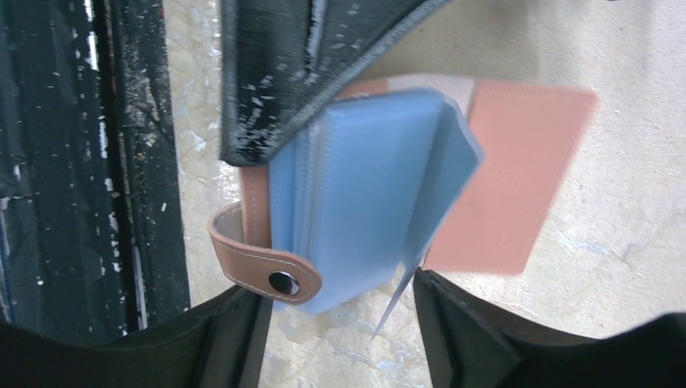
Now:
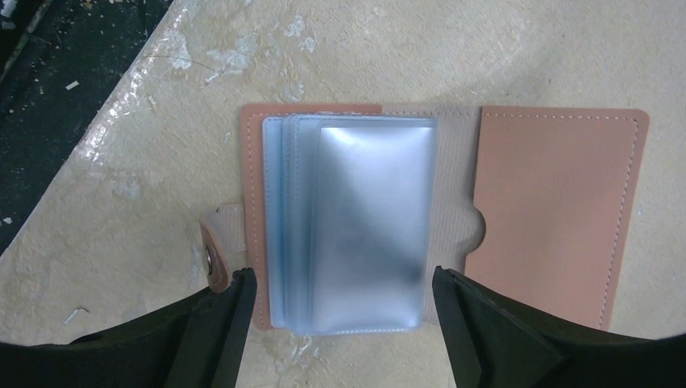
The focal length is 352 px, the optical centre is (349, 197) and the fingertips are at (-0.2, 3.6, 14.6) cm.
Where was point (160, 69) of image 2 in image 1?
[193, 158]
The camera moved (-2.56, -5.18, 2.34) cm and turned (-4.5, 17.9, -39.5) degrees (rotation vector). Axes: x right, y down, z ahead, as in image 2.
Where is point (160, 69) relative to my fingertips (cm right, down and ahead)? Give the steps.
In image 1: (193, 158)
Lens distortion: small
With the camera's turn undone = (193, 158) rotated by (4.5, -17.9, 39.5) degrees = (130, -32)
Parallax in y = -32 − 69 = -101 px
Pixels from centre = -32 − 197 = -229 px
Depth = (focal length × move down − pixels from centre × move ahead) / parallax = (352 × (-5.18) − (-229) × 2.34) / (-101) = (-1823.36 − (-535.86)) / (-101) = -1287.5 / (-101) = 12.7 cm
Right of the camera = (x − centre x) × depth / focal length = (160 − 349) × 12.7 / 352 = -6.8 cm
Down from the camera = (y − centre y) × depth / focal length = (69 − 197) × 12.7 / 352 = -4.6 cm
From the fingertips = (right, down, depth) − fingertips = (-6.8, -4.6, 12.7) − (-0.2, 3.6, 14.6) = (-6.6, -8.2, -1.9) cm
Between the fingers? no
